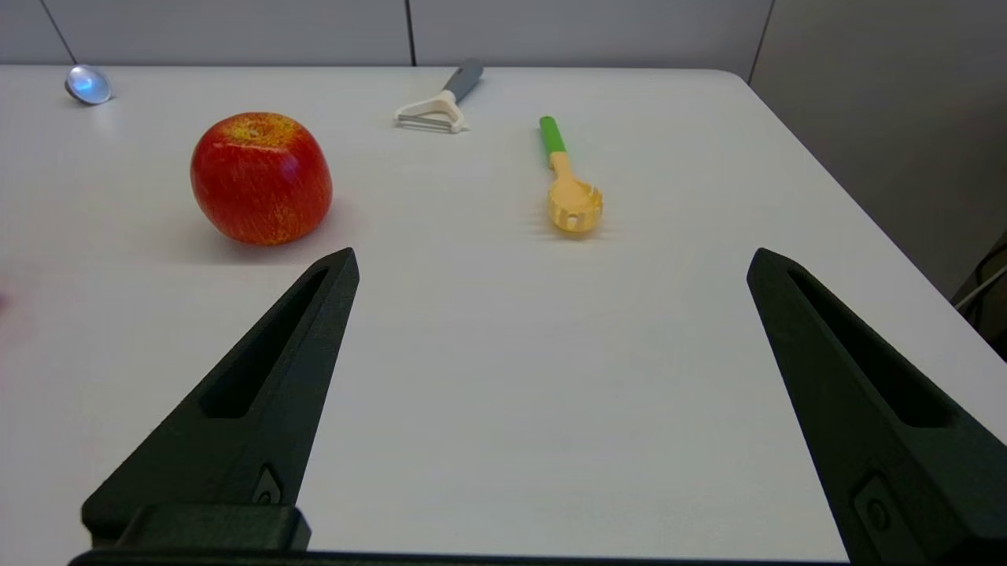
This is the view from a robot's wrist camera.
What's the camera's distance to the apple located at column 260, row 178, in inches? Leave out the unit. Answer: 12.3
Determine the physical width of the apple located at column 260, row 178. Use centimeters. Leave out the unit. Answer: 8.3
